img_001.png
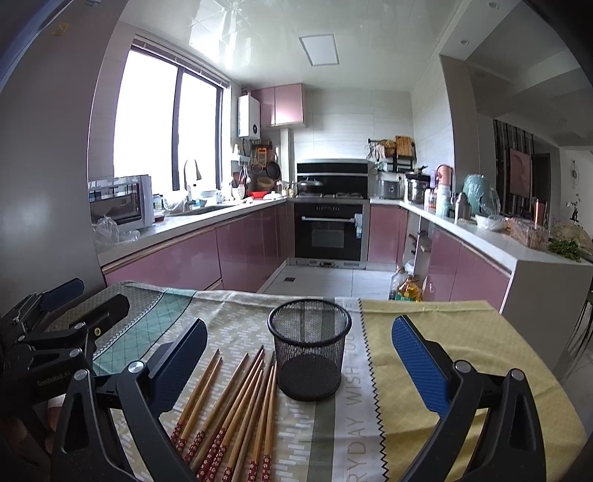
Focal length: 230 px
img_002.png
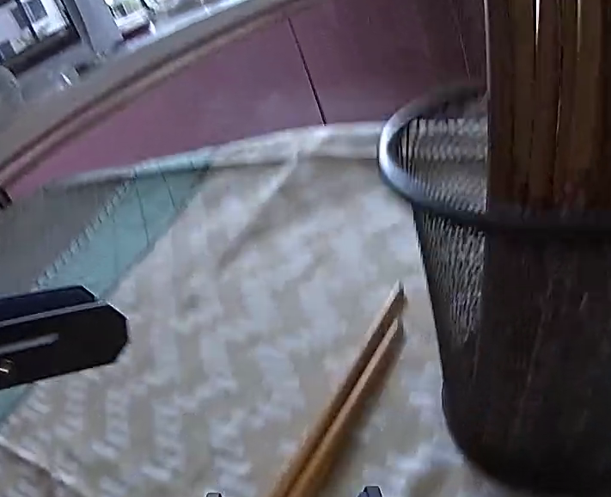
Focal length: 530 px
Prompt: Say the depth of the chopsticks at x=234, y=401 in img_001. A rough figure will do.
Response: I'd estimate 22 cm.

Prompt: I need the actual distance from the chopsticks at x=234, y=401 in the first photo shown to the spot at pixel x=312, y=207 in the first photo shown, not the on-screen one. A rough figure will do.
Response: approx 231 cm

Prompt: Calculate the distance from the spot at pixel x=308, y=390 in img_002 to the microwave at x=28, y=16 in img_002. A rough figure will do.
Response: Looks like 89 cm.

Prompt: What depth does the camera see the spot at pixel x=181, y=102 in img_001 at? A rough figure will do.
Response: It's roughly 150 cm from the lens.

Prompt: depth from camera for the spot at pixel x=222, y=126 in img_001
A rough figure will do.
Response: 213 cm from the camera.

